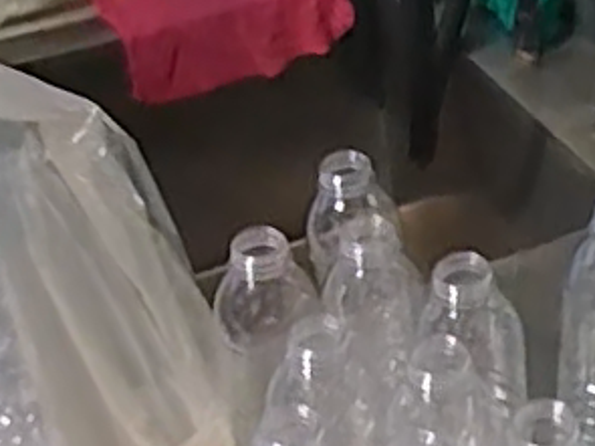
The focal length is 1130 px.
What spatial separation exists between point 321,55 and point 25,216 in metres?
0.524

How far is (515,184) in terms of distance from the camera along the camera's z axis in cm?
112.7

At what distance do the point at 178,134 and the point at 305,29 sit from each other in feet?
0.636

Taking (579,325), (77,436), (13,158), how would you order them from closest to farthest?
(579,325) → (77,436) → (13,158)

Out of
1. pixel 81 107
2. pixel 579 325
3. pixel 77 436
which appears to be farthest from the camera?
pixel 81 107

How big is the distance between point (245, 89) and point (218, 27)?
8.8 centimetres

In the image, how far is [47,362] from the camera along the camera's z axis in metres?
0.825

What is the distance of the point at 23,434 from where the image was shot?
0.822 metres

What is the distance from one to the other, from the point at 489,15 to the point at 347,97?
9.37 inches

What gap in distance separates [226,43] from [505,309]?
2.562 feet

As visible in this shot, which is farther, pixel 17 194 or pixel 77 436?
pixel 17 194

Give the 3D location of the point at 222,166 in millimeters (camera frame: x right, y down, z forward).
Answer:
(-88, -67, 1357)

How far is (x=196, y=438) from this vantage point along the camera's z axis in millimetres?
671

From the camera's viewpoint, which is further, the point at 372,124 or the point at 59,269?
the point at 372,124

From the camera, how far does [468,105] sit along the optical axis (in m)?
1.148

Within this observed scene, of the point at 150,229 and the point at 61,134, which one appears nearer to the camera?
the point at 150,229

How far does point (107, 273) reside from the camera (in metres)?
0.817

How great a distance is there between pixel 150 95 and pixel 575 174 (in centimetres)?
52.6

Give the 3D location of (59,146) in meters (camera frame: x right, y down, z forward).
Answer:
(-0.186, -0.060, 0.911)

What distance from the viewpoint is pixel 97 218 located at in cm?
83.7

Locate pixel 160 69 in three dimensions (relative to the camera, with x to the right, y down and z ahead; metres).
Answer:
(-0.154, -0.172, 1.297)

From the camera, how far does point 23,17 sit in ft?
4.198

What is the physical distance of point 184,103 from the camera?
1.329m
